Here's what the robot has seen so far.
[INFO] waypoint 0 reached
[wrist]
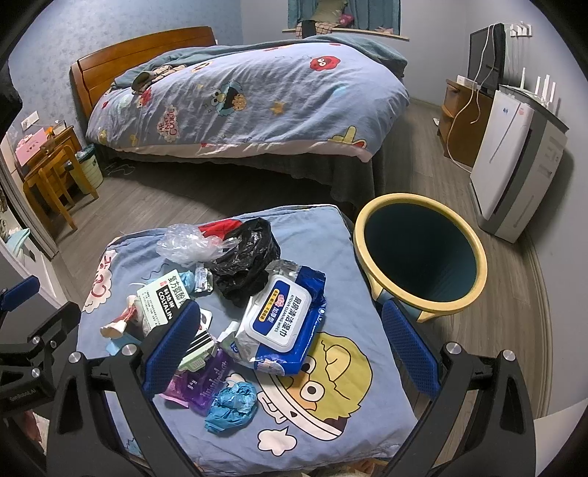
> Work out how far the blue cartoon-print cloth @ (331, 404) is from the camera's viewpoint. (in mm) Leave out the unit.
213
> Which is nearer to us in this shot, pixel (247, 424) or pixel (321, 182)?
pixel (247, 424)
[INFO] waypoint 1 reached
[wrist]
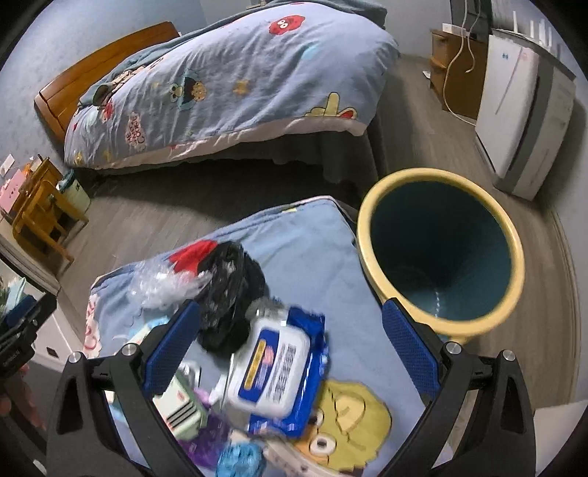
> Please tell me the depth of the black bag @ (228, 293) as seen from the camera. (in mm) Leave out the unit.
213
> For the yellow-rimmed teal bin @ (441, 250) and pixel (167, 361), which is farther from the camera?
yellow-rimmed teal bin @ (441, 250)
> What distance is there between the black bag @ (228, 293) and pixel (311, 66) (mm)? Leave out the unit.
342
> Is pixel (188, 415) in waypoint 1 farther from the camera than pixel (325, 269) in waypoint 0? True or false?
false
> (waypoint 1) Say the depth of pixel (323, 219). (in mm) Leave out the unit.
319
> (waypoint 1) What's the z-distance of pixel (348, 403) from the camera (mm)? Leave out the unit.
186
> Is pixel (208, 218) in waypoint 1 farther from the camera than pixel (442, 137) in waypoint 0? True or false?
false
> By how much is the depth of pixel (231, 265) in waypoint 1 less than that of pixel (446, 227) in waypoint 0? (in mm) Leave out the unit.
151
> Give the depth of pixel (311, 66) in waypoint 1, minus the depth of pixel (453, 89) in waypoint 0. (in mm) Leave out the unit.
-623
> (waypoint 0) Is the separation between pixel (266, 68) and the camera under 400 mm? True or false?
false
